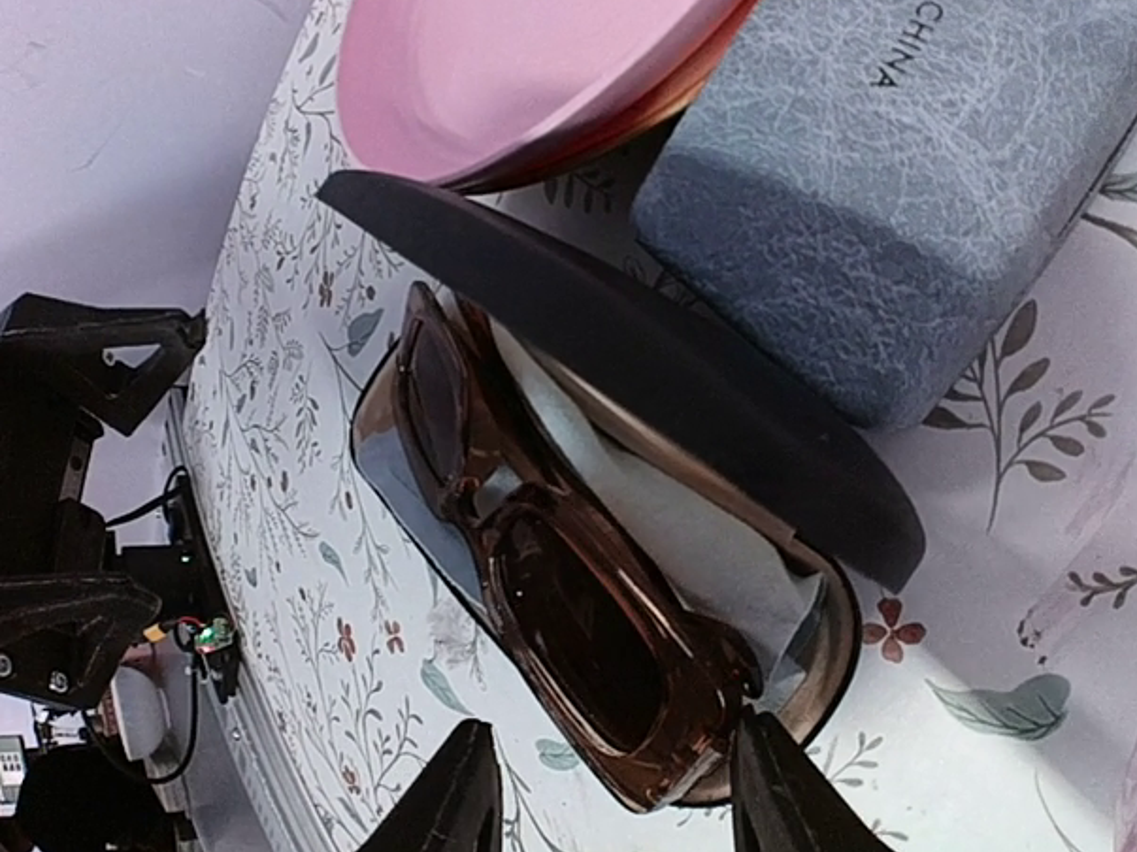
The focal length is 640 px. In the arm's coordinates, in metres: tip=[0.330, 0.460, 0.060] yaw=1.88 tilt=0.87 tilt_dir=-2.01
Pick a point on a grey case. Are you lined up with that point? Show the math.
Grey case: at (902, 132)
Where the gripper would land if lowered vertically: (651, 729)
Offset right in the picture ≈ 0.047 m
Offset up in the picture ≈ 0.092 m
Picture right, in the arm's axes = (cos(yaw), sin(yaw)) = (cos(1.88), sin(1.88)) = (-0.304, 0.953)
Picture up, in the arm's axes = (-sin(yaw), cos(yaw)) = (-0.953, -0.304)
Move = offset right × picture right + offset up × picture up = 0.047 × (-0.304, 0.953) + 0.092 × (-0.953, -0.304) = (-0.102, 0.017) m
Goal = tip + move = (0.330, 0.460) + (-0.102, 0.017) = (0.228, 0.477) m
Length of the move = √((-0.102)² + 0.017²) = 0.103 m
Lined up (within 0.02 m)? 0.103 ≥ 0.02, so no
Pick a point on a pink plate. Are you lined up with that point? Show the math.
Pink plate: at (466, 63)
Where the gripper would land if lowered vertically: (651, 729)
Offset right in the picture ≈ -0.085 m
Offset up in the picture ≈ 0.181 m
Picture right, in the arm's axes = (cos(yaw), sin(yaw)) = (cos(1.88), sin(1.88)) = (-0.304, 0.953)
Picture up, in the arm's axes = (-sin(yaw), cos(yaw)) = (-0.953, -0.304)
Move = offset right × picture right + offset up × picture up = -0.085 × (-0.304, 0.953) + 0.181 × (-0.953, -0.304) = (-0.147, -0.136) m
Goal = tip + move = (0.330, 0.460) + (-0.147, -0.136) = (0.183, 0.324) m
Length of the move = √((-0.147)² + (-0.136)²) = 0.200 m
Lined up (within 0.02 m)? 0.200 ≥ 0.02, so no
